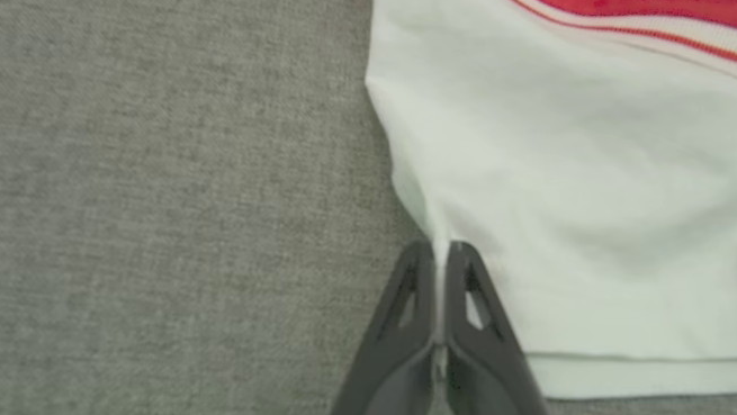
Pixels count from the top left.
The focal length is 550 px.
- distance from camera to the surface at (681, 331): 12.0 centimeters
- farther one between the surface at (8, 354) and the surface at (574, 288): the surface at (574, 288)
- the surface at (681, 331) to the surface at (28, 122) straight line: 14.7 centimeters
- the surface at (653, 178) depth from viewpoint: 12.7 centimeters
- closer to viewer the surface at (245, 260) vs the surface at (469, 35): the surface at (245, 260)
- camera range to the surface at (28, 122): 11.5 centimeters
